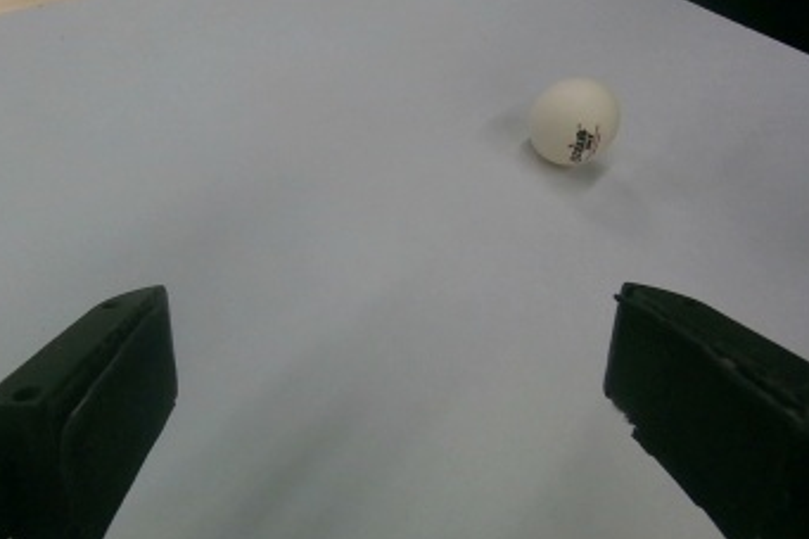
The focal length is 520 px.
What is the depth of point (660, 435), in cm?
7.1
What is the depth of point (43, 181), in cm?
21.2
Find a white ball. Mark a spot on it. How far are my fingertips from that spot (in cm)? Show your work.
Where the fingertips would meet: pixel (383, 312), depth ≈ 11.4 cm
White ball: pixel (575, 110), depth ≈ 22.7 cm
Ahead = object depth - fingertip depth = 22.7 - 11.4 = 11.3 cm
Right of the fingertips ≈ 9.5 cm
Down from the fingertips ≈ -8.2 cm
Distance = √(ahead² + right² + down²) = √(11.3² + 9.5² + (-8.2)²) = 16.9 cm
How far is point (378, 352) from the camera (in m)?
0.182
